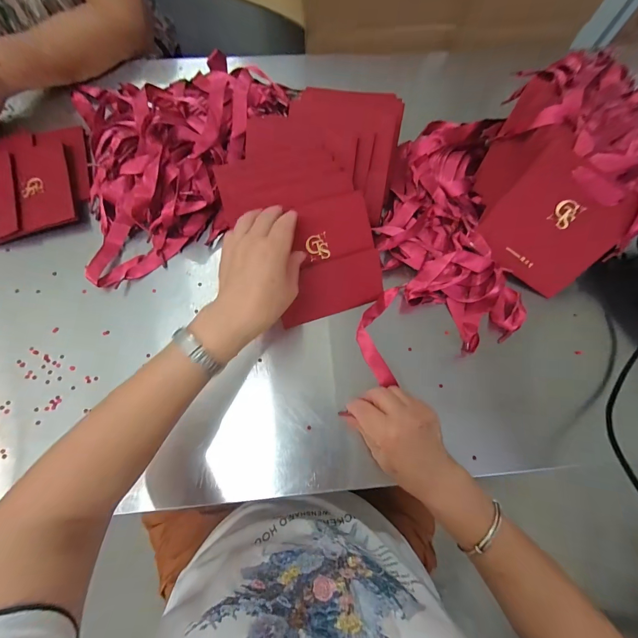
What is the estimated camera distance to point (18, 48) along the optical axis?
0.448m

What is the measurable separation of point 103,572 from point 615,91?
922 millimetres

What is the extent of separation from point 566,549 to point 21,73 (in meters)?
1.736

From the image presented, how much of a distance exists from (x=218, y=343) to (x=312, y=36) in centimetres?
72.7

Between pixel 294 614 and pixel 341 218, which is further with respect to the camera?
pixel 341 218

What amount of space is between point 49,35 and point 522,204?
730 mm

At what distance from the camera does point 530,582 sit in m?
0.275

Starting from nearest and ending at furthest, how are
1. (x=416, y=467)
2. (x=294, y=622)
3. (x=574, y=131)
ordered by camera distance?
(x=294, y=622) < (x=416, y=467) < (x=574, y=131)

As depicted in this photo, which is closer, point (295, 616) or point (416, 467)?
point (295, 616)

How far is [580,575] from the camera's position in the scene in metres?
0.962

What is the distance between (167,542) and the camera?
45.3cm

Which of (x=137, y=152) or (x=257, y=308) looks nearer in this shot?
(x=257, y=308)

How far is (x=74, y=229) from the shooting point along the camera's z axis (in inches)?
17.57

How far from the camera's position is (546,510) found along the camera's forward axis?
3.314ft

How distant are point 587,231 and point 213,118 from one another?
0.499m

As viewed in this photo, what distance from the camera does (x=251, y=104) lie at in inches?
16.72

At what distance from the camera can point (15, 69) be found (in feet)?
1.492

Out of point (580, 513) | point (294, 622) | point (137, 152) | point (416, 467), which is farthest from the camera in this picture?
point (580, 513)

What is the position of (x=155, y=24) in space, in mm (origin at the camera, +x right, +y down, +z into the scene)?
(-379, -684, 712)

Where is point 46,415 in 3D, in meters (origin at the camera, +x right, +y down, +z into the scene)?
(-0.322, 0.114, 0.362)

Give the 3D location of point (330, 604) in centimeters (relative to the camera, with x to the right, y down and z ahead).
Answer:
(0.9, 22.5, 24.2)

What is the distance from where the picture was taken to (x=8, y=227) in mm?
411

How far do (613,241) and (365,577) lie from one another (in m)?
0.462
